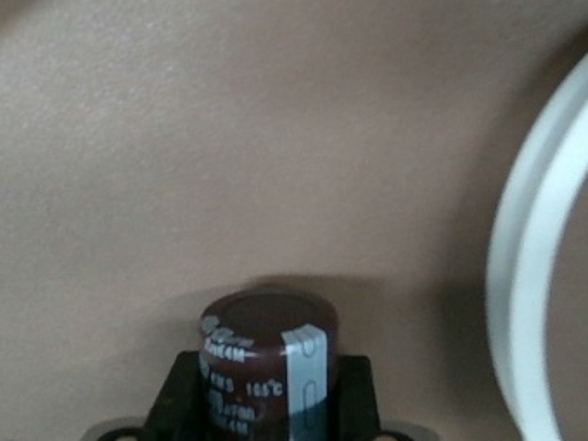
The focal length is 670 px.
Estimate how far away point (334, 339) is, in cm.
13.9
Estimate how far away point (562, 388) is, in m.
0.17
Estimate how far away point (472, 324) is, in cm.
16.4
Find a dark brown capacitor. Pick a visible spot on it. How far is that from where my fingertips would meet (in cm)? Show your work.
Where the fingertips would meet: pixel (271, 416), depth ≈ 16.4 cm
Dark brown capacitor: pixel (256, 383), depth ≈ 13.0 cm
Forward = object depth - fingertip depth = 13.0 - 16.4 = -3.4 cm
Right of the fingertips ≈ -0.1 cm
Down from the fingertips ≈ -2.0 cm
Distance = sqrt(forward^2 + right^2 + down^2) = sqrt((-3.4)^2 + (-0.1)^2 + (-2.0)^2) = 3.9 cm
